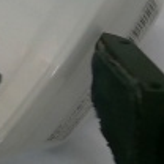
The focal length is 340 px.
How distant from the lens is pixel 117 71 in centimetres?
8.5

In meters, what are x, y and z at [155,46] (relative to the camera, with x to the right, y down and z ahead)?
(0.035, -0.018, 0.180)

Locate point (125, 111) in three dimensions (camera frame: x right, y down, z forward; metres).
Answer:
(0.009, 0.006, 0.082)

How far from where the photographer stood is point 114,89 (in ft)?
0.288

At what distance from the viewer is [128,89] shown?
0.263ft

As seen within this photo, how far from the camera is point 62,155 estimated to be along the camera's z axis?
0.167m

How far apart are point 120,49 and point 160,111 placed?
21mm

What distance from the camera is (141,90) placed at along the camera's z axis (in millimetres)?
77

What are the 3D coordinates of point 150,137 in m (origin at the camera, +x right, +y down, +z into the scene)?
(0.014, 0.012, 0.079)

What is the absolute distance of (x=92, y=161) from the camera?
0.537 ft

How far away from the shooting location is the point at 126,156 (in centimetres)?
8.4

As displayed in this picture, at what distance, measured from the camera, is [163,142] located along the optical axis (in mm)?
80

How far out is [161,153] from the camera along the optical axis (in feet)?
0.266
